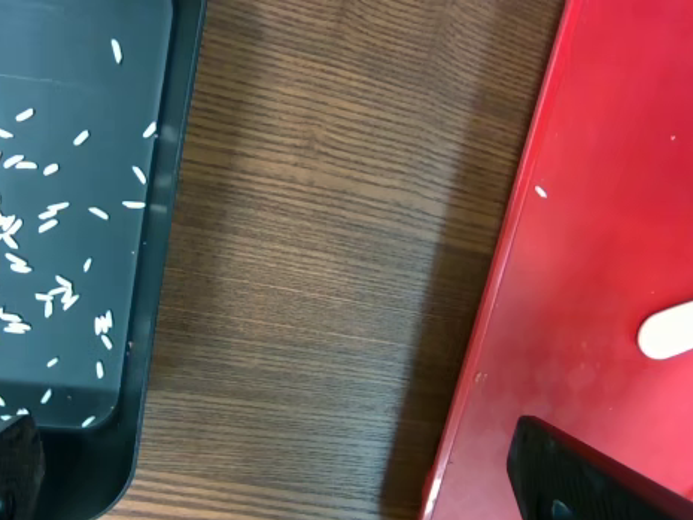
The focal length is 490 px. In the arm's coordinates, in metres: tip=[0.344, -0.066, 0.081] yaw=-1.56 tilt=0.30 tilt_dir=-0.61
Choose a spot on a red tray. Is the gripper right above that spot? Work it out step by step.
Red tray: pixel (634, 240)
Spot straight below the gripper: (234, 306)
Gap right in the image ≈ 0.172 m
Gap up in the image ≈ 0.023 m
Image right, in the arm's axes = (cos(yaw), sin(yaw)) = (cos(-1.56), sin(-1.56)) = (0.011, -1.000)
Image up, in the arm's axes = (-sin(yaw), cos(yaw)) = (1.000, 0.011)
Move = gap right * image right + gap up * image up = 0.172 * (0.011, -1.000) + 0.023 * (1.000, 0.011) = (0.025, -0.172) m
Target = tip + move = (0.344, -0.066) + (0.025, -0.172) = (0.369, -0.238) m
Distance to move = sqrt(0.025^2 + (-0.172)^2) = 0.174 m
Lined up (within 0.02 m)? 0.174 >= 0.02, so no
